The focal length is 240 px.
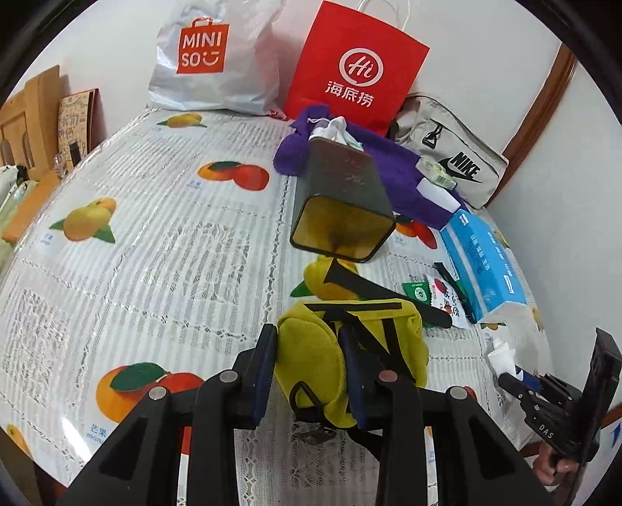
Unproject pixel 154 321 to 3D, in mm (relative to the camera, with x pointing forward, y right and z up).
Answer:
(135, -103, -35)

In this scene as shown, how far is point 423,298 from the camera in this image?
22.3 centimetres

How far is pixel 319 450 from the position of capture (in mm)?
122

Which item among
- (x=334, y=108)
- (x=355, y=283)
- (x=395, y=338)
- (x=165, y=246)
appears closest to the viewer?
(x=395, y=338)

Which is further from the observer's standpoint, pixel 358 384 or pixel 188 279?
pixel 188 279

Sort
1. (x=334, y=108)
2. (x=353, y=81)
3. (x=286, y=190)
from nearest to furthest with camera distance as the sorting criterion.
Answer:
(x=286, y=190) < (x=353, y=81) < (x=334, y=108)

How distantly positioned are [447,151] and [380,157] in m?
0.172

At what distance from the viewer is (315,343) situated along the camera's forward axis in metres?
0.104

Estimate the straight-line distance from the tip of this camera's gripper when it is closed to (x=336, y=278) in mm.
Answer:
87

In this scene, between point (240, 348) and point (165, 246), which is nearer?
point (240, 348)

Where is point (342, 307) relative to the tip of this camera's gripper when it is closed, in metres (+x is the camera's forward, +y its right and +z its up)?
(0.010, 0.021, 0.013)

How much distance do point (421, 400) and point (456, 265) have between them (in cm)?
29.2

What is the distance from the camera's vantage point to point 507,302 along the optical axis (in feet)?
0.670

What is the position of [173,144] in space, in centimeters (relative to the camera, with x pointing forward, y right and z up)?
(25.4, -18.0, 17.0)

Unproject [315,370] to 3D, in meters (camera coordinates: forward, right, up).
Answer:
(0.101, 0.004, -0.045)

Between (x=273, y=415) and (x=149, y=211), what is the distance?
200 millimetres

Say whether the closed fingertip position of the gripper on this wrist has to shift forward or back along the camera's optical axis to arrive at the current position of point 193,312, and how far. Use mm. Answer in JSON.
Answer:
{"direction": "forward", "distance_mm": 19}

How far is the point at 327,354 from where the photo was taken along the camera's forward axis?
0.100 meters

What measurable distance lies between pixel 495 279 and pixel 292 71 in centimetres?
50.2

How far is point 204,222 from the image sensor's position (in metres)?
0.197

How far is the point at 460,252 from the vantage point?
11.20 inches

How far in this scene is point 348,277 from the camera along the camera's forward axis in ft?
0.700

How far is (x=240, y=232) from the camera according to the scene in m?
0.204

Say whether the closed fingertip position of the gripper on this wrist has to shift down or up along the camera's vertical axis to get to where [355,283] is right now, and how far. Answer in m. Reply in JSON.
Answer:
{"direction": "up", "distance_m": 0.023}

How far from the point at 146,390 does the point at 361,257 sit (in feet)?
0.687

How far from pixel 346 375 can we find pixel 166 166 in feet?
0.914

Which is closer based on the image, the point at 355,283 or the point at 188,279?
the point at 188,279
